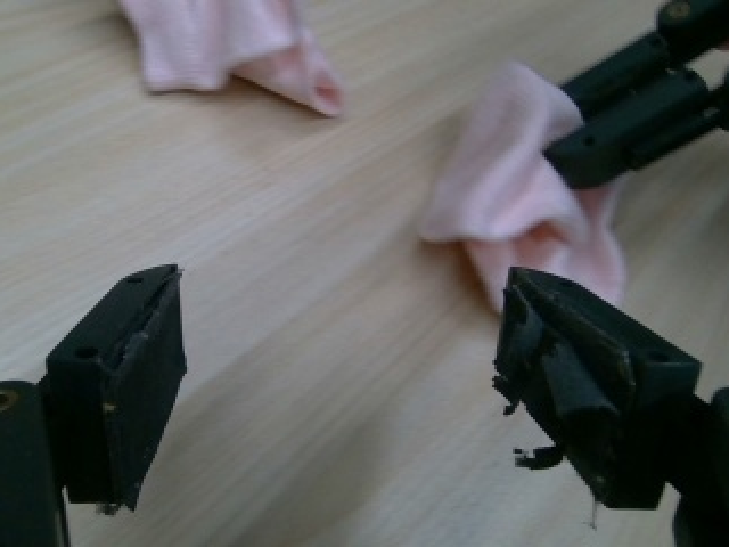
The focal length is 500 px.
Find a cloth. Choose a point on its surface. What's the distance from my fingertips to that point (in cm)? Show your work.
Where the fingertips would meet: pixel (340, 306), depth ≈ 11.4 cm
Cloth: pixel (208, 39), depth ≈ 16.3 cm
Ahead = object depth - fingertip depth = 16.3 - 11.4 = 4.9 cm
Right of the fingertips ≈ -3.9 cm
Down from the fingertips ≈ -8.5 cm
Distance = √(ahead² + right² + down²) = √(4.9² + (-3.9)² + (-8.5)²) = 10.6 cm
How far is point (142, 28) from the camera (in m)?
0.17
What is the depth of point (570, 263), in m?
0.16
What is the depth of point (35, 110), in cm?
15.5
